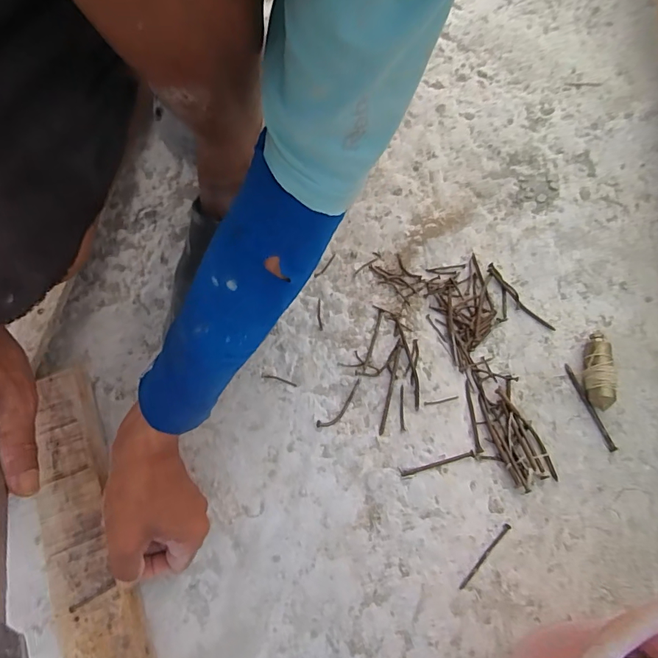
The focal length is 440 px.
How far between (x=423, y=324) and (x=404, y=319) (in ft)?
0.07

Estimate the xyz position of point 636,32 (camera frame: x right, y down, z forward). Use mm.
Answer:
(458, -441, 651)

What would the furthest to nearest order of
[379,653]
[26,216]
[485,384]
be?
[485,384]
[379,653]
[26,216]

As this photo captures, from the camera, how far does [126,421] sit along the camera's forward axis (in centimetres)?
34.0

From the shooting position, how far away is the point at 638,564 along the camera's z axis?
40.9 cm

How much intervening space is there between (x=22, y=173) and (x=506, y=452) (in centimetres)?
44.9

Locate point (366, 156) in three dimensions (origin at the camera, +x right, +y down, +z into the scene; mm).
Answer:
(24, -109, 277)

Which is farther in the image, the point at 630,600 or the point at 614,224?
the point at 614,224

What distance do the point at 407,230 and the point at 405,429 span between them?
23.3cm

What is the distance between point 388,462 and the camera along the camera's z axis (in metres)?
0.43

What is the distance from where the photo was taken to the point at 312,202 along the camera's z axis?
290mm

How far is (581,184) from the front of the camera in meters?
0.55

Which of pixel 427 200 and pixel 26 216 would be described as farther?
pixel 427 200

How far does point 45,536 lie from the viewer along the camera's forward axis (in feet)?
1.20

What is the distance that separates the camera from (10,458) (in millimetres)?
290

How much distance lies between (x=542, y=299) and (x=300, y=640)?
424 mm

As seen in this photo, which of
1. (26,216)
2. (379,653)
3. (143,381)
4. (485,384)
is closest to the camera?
(26,216)

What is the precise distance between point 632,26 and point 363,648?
35.07 inches

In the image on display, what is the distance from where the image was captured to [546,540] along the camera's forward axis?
1.357 ft

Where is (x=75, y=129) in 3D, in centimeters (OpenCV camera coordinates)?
(-14.8, -11.6, 25.6)

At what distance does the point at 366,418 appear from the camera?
45.0cm

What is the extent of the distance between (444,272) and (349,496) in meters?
0.27

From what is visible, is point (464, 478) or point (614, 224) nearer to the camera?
point (464, 478)
